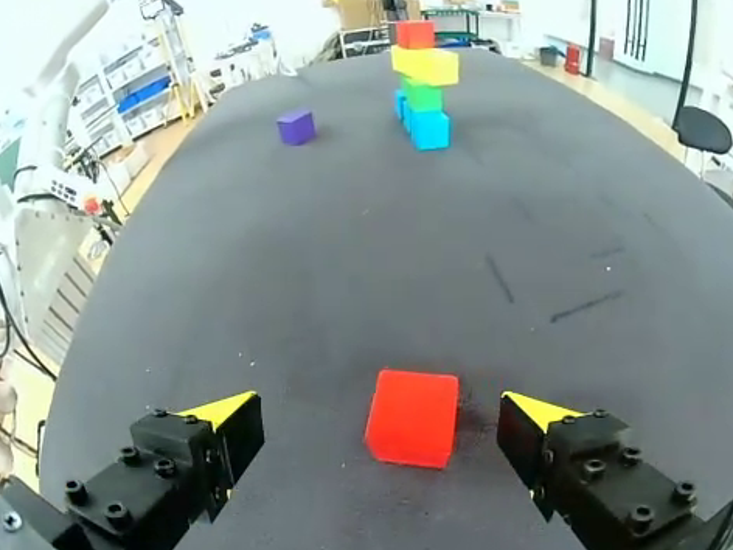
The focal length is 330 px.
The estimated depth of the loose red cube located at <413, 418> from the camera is 10.4 centimetres.
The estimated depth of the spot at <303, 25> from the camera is 312.6 centimetres.
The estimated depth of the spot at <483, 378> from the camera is 14.0 centimetres.
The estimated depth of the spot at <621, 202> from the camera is 21.0 centimetres.
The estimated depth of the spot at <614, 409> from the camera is 11.3 centimetres.
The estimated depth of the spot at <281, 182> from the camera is 28.8 centimetres.
